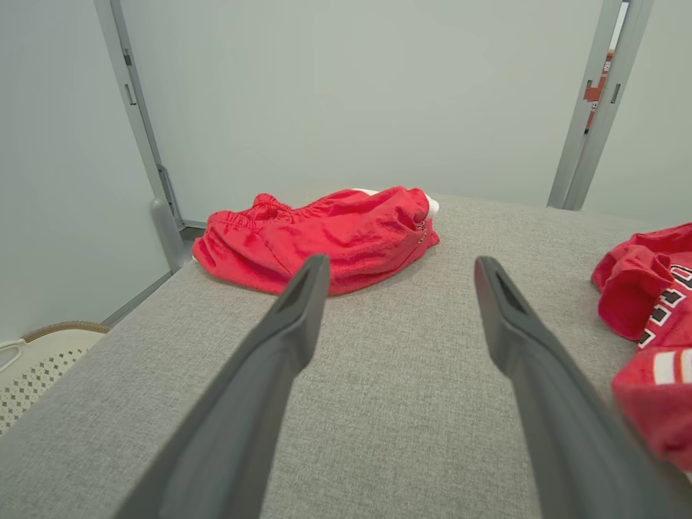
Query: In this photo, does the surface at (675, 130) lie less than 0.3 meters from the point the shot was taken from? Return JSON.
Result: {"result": false}
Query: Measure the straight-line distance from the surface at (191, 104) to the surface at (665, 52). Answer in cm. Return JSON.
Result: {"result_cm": 97.7}
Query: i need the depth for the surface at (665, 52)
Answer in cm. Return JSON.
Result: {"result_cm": 52.3}
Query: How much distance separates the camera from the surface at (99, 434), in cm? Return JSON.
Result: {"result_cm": 22.4}
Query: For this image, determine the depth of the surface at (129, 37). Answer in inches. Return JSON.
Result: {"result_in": 31.8}
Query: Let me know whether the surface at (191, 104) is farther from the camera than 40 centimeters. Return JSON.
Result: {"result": true}
